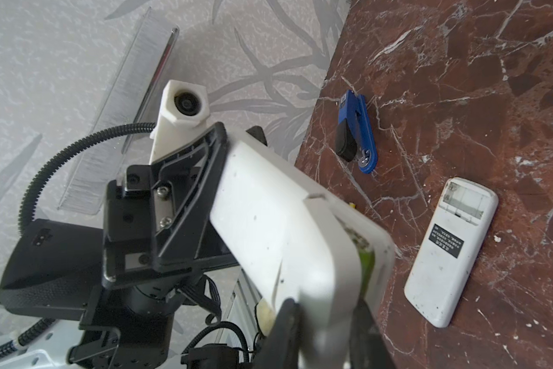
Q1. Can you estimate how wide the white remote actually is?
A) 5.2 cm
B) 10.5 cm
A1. A

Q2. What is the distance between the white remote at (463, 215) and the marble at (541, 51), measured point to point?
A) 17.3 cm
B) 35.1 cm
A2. A

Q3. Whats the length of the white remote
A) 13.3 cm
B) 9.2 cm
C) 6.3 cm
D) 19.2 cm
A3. A

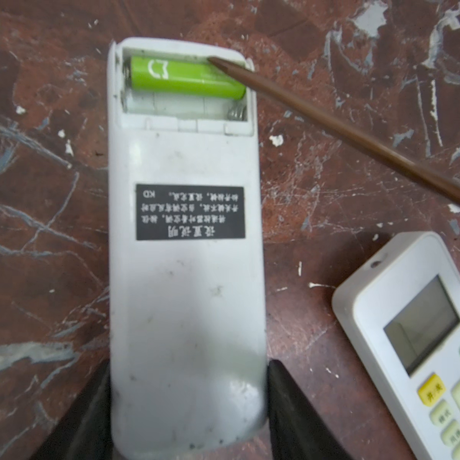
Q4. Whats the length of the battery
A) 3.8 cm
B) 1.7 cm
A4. A

